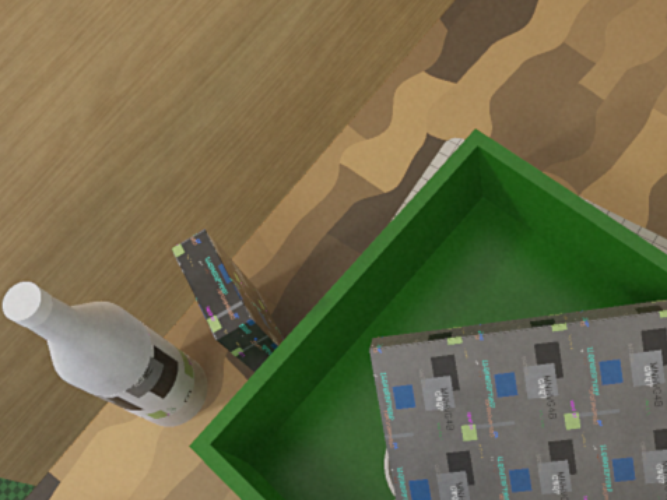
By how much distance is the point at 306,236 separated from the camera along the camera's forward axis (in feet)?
3.102

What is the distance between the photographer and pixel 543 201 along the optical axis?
0.803m

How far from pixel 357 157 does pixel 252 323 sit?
0.982ft

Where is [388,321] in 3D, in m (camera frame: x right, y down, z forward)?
(0.057, 0.075, 0.885)

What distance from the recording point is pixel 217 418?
2.499 feet

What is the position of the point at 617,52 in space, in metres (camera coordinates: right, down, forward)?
(0.326, -0.227, 0.952)

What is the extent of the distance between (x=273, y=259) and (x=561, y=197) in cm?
33.1

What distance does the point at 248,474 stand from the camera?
2.578 feet

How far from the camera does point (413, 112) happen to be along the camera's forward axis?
977 millimetres

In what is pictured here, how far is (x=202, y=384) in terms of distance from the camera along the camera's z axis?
34.94 inches

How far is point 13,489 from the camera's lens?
175.4 cm

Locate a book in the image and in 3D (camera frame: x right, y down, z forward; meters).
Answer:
(543,422), at (0.165, 0.136, 0.666)

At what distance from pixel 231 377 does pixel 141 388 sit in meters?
0.143

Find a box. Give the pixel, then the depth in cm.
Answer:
(228, 300), 74.9 cm

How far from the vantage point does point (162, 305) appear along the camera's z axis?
4.092 ft

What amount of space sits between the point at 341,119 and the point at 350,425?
24.88 inches
